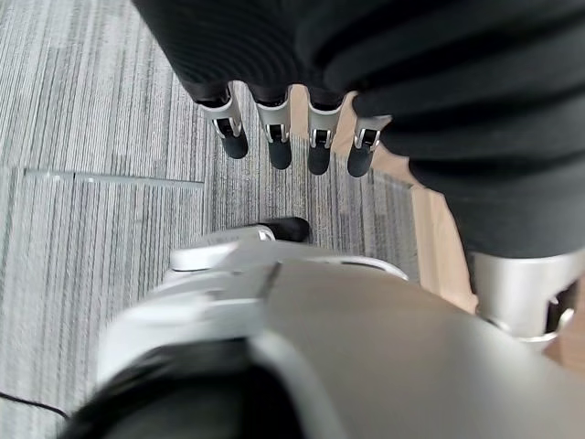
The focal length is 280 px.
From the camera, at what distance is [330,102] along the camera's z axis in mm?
132

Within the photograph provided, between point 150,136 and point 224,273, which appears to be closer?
point 224,273

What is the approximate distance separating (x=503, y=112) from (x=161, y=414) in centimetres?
11.1

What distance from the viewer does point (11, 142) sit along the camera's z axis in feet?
1.676

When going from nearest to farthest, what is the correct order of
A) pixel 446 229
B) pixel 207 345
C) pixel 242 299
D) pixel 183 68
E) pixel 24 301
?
pixel 183 68
pixel 207 345
pixel 242 299
pixel 24 301
pixel 446 229

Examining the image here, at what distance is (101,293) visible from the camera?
511mm

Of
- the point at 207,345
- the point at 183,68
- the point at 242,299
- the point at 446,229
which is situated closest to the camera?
the point at 183,68

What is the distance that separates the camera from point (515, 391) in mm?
80

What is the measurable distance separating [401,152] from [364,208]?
2.054ft

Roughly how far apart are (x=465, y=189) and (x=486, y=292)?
0.128 feet

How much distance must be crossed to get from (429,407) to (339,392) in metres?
0.024

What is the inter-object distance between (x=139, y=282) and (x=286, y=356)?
0.522m

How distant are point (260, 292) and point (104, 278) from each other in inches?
19.51

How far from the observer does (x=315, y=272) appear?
0.527 feet

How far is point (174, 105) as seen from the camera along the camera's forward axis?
23.84 inches

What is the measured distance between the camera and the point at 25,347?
0.467 metres

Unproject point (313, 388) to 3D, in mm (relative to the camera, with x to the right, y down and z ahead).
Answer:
(4, 46, 86)

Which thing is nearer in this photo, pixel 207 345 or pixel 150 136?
pixel 207 345

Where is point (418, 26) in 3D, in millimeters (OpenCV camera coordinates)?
(19, -33, 45)

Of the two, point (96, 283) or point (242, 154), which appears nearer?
point (242, 154)

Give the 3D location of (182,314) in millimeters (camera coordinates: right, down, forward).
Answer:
(-56, 37, 137)

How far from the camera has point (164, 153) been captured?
583 mm

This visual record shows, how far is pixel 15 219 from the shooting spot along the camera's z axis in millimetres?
493
